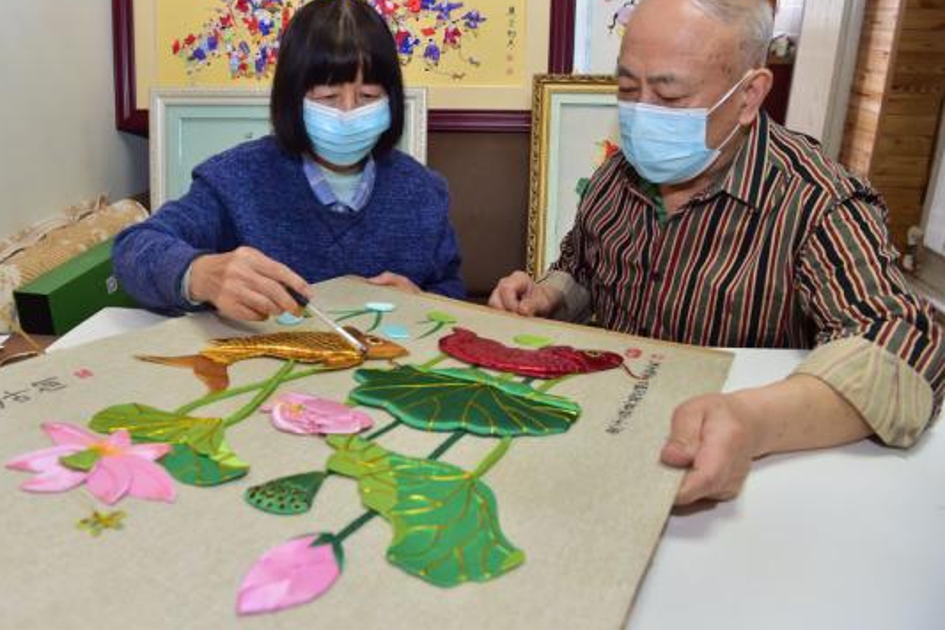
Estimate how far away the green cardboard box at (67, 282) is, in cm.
149.5
